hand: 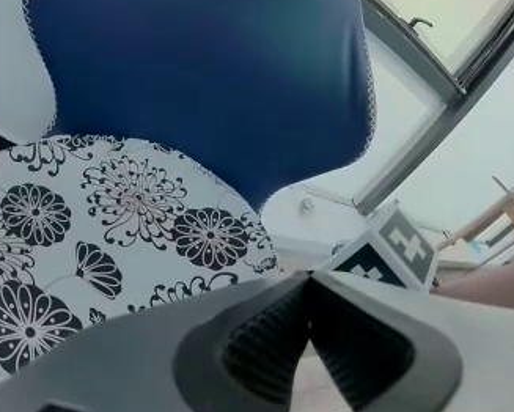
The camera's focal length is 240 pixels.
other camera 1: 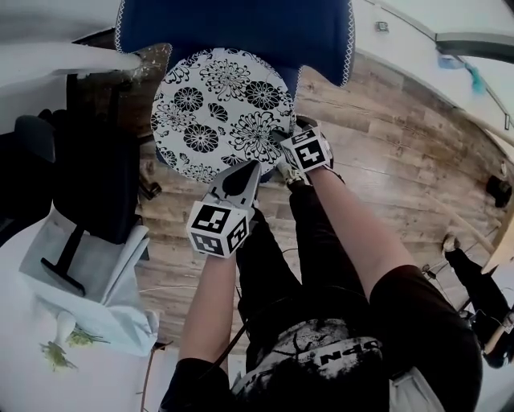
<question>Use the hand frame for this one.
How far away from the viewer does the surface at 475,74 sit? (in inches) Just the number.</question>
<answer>26.4</answer>
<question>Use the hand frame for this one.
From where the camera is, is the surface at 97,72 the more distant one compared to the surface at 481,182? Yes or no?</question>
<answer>no</answer>
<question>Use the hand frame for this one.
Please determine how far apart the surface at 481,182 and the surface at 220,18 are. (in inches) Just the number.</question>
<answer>78.4</answer>
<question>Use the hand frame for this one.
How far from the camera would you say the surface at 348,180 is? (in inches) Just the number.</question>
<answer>47.5</answer>
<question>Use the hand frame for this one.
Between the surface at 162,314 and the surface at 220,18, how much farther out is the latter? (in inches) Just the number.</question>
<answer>5.6</answer>
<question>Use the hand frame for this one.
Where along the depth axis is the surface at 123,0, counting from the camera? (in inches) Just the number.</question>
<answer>7.7</answer>
